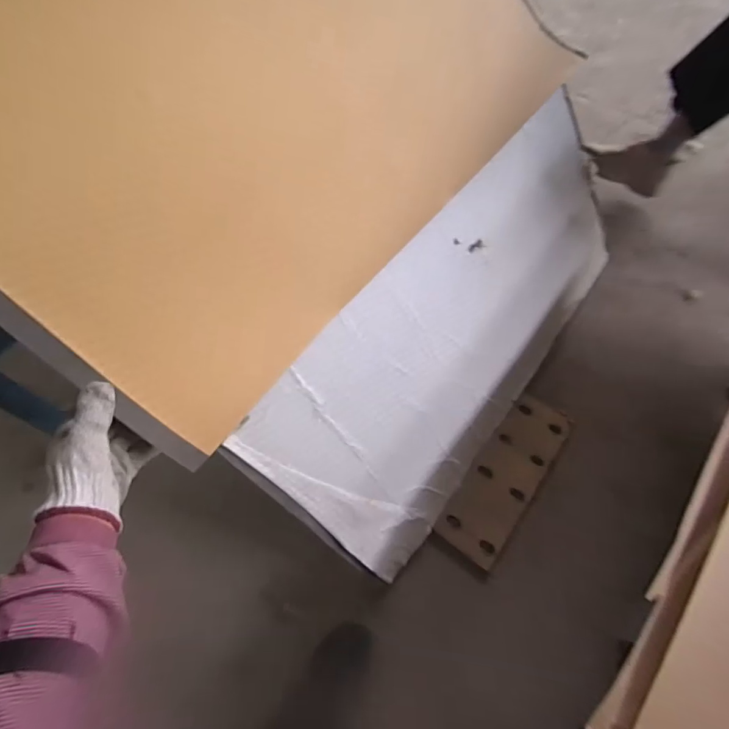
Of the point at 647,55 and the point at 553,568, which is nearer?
the point at 553,568

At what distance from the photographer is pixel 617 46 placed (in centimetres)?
155.3

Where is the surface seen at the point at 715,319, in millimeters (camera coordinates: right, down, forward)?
(826, -107, 995)

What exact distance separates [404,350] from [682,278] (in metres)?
0.788

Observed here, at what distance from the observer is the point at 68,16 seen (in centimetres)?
48.8

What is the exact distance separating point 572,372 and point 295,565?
2.952 ft

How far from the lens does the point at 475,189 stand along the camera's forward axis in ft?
2.563

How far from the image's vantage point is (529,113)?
80.7 cm

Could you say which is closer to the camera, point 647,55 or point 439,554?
point 439,554

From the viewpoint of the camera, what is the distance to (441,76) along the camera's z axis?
698 mm

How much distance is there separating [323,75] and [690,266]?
944 millimetres

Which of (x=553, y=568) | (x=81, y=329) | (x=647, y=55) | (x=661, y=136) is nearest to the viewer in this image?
(x=81, y=329)

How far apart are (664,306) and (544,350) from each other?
42.2 centimetres

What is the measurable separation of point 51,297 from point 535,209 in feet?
2.724

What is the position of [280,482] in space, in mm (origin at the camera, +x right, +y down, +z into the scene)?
(-129, 181, 648)

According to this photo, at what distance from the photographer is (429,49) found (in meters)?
0.678

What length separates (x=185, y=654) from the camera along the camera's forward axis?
0.693 metres

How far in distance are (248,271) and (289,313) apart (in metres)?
0.083

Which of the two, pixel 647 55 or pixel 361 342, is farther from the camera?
pixel 647 55

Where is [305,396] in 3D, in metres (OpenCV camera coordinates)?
(-0.092, 0.049, 0.653)

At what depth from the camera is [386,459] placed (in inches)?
29.51

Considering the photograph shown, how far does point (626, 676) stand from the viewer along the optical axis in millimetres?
584

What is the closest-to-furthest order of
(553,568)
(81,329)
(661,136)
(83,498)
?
(83,498) < (81,329) < (553,568) < (661,136)
